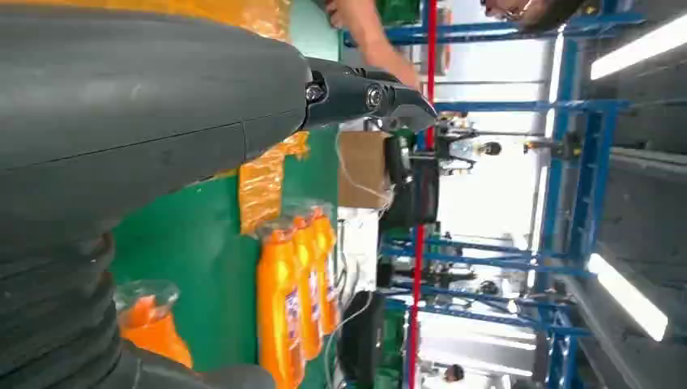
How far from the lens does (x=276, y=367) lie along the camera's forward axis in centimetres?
55.6

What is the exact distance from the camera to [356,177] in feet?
3.01
